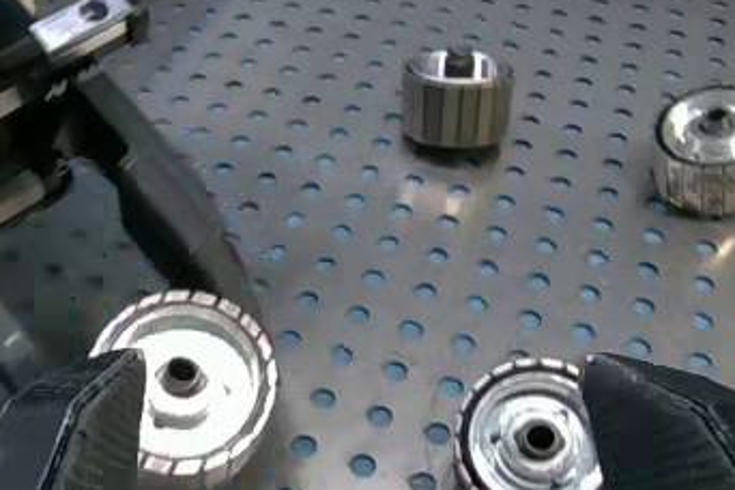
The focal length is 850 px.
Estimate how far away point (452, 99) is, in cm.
27.6
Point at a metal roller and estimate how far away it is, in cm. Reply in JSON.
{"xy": [458, 91], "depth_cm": 27.4}
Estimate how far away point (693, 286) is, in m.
0.255
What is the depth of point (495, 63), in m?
0.289
